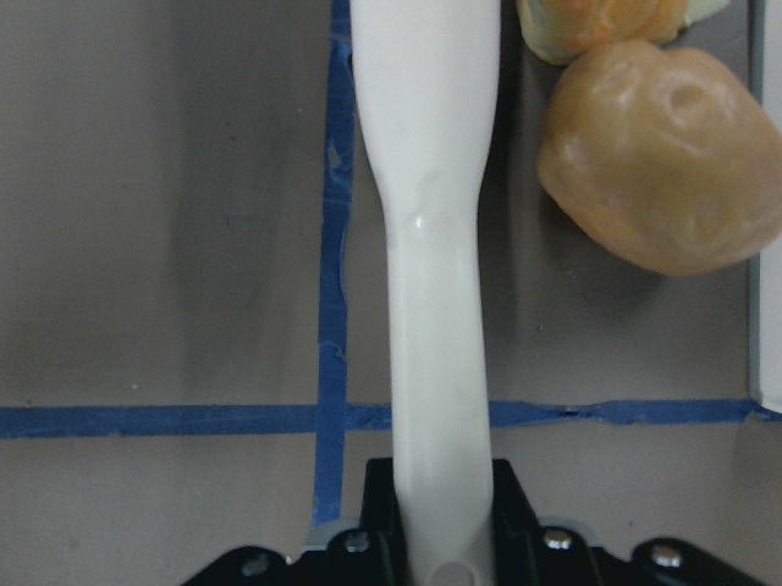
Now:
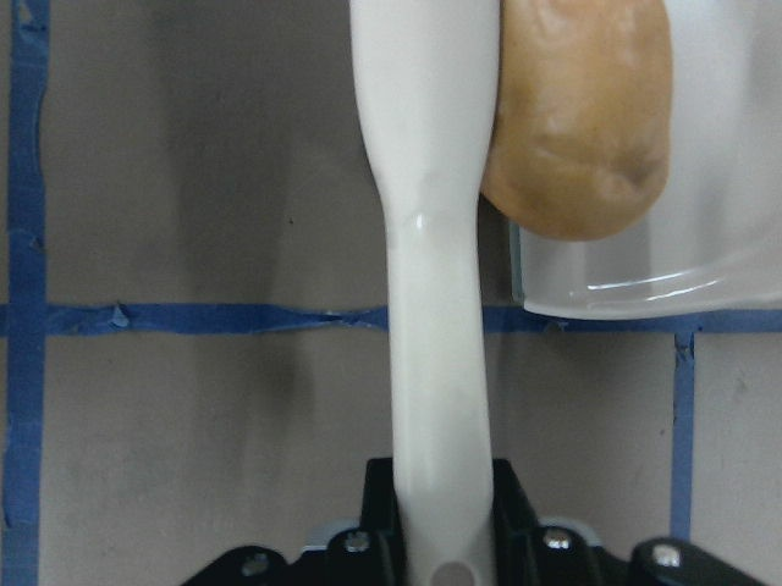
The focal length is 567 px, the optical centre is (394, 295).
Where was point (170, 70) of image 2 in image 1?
hidden
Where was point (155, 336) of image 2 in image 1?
hidden
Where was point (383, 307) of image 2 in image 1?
[611, 402]
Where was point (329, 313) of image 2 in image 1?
[568, 409]
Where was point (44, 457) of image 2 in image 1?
hidden
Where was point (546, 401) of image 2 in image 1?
[744, 484]
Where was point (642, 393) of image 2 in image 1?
out of view
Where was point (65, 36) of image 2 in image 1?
[365, 175]
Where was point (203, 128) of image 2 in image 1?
hidden
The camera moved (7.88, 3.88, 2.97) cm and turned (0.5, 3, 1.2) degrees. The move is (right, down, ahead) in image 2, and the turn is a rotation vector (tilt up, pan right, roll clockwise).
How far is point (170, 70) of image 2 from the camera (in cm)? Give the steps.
Match in image 1: hidden, so can't triangulate
Depth by eye: about 18.0 cm
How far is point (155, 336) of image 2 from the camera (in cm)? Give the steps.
Match in image 1: hidden, so can't triangulate
Depth by eye: about 18.0 cm
